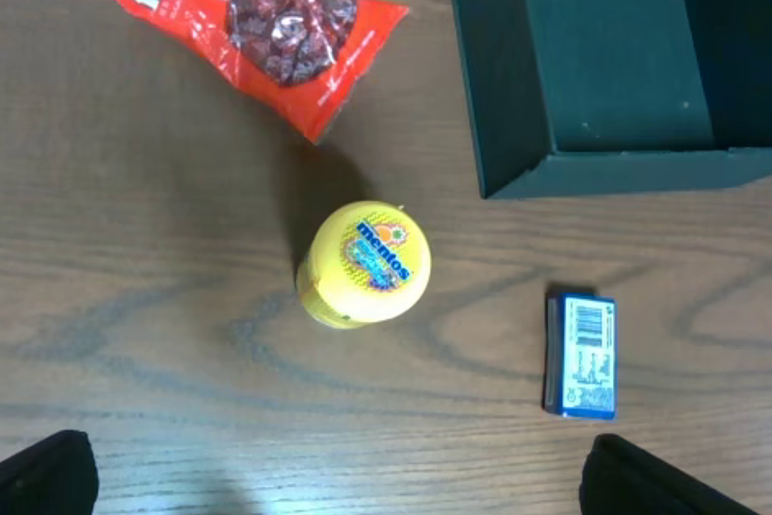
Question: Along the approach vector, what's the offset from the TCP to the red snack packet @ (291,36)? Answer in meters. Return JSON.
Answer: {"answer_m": 0.278}

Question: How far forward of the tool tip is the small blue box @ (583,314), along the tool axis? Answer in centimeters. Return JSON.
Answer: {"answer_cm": 21.7}

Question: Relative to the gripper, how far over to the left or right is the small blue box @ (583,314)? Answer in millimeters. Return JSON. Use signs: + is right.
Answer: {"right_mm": 156}

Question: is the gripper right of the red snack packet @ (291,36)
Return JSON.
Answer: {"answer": true}

